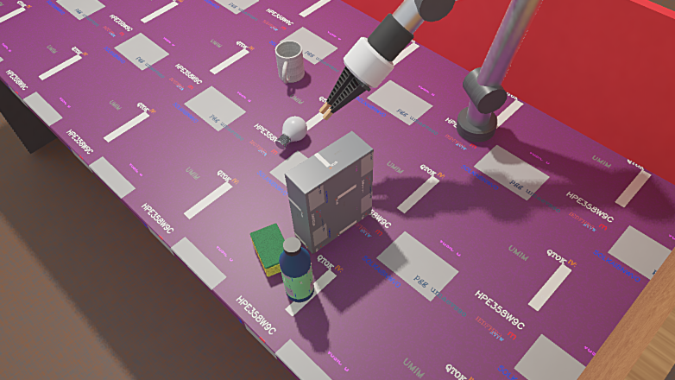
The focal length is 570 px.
**Depth reading at the box at [331, 191], in feet? Format: JSON**
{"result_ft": 3.3}

**How far is the bottle at [296, 270] from me, looking through this camera, in feet? Format: JSON**
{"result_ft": 3.2}

**closer to camera: the mug at [290, 65] or the sponge at [268, 247]? Format: JSON**
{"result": "sponge"}

**Which sits closer to the camera, the spot at [66, 182] or the spot at [125, 333], in this frame? Format: JSON**
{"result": "spot at [125, 333]"}

**Taking depth into account, what's the distance between the sponge at [268, 247] and the mug at [290, 65], in feet? Format: JSON**
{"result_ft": 1.7}

**how far away is the spot at [329, 165] from the camera in this shot
I need it in feet. Format: JSON**
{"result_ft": 3.3}

**Say which is more distant from the camera: the spot at [464, 136] or the spot at [186, 281]. Format: JSON**
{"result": "spot at [186, 281]"}

